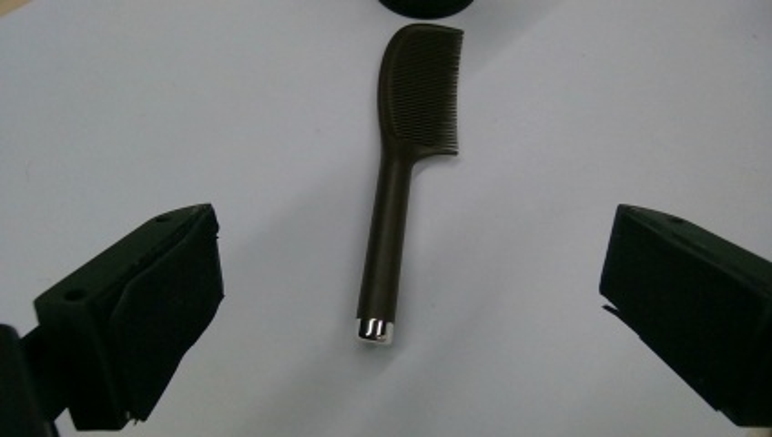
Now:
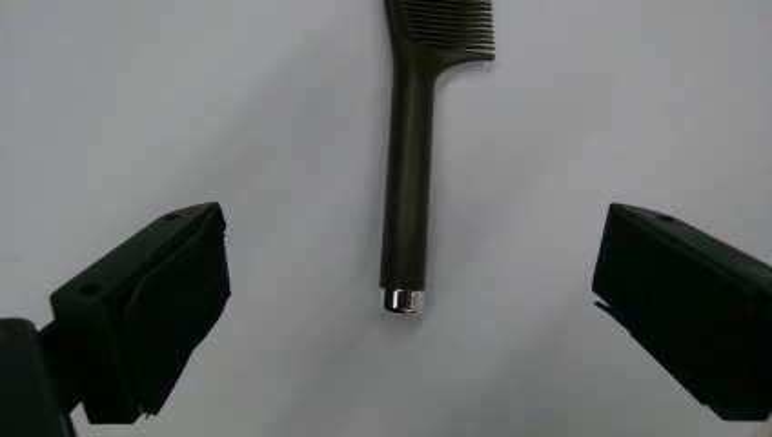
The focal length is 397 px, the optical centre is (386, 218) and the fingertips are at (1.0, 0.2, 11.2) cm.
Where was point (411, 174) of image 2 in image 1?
[389, 228]
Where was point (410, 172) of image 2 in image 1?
[388, 227]
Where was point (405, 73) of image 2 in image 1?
[389, 157]
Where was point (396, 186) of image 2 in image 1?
[376, 237]
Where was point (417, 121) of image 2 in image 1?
[396, 191]
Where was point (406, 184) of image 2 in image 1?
[385, 236]
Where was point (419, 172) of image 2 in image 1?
[396, 227]
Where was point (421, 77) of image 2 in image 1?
[402, 160]
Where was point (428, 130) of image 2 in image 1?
[405, 198]
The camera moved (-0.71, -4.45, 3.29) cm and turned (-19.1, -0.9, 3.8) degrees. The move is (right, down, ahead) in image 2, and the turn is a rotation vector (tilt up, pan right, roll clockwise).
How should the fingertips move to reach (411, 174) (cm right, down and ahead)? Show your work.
Match in image 1: (389, 228)
Lens distortion: small
With the camera's turn undone = (389, 228) rotated by (19.1, 0.9, -3.8) degrees = (392, 91)
Shift in y = 91 - 174 = -83 px
Pixels from centre = 91 - 218 = -127 px
Depth = (focal length · move down - pixels from centre · move ahead) / shift = (397 · (-4.45) - (-127) · 3.29) / (-83) = (-1766.65 - (-417.83)) / (-83) = -1348.82 / (-83) = 16.3 cm
Right of the camera = (x - centre x) · depth / focal length = (411 - 386) · 16.3 / 397 = 1.0 cm
Down from the camera = (y - centre y) · depth / focal length = (174 - 218) · 16.3 / 397 = -1.8 cm
Offset = (right, down, depth) - fingertips = (1.0, -1.8, 16.3) - (1.0, 0.2, 11.2) = (0.0, -2.0, 5.1) cm
If I closed now, would that point be between the fingertips? no
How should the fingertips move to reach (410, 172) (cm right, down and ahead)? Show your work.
Match in image 1: (388, 227)
Lens distortion: small
With the camera's turn undone = (388, 227) rotated by (19.1, 0.9, -3.8) degrees = (391, 90)
Shift in y = 90 - 172 = -82 px
Pixels from centre = 90 - 218 = -128 px
Depth = (focal length · move down - pixels from centre · move ahead) / shift = (397 · (-4.45) - (-128) · 3.29) / (-82) = (-1766.65 - (-421.12)) / (-82) = -1345.53 / (-82) = 16.4 cm
Right of the camera = (x - centre x) · depth / focal length = (410 - 386) · 16.4 / 397 = 1.0 cm
Down from the camera = (y - centre y) · depth / focal length = (172 - 218) · 16.4 / 397 = -1.9 cm
Offset = (right, down, depth) - fingertips = (1.0, -1.9, 16.4) - (1.0, 0.2, 11.2) = (0.0, -2.1, 5.2) cm
If I closed now, would that point be between the fingertips? no
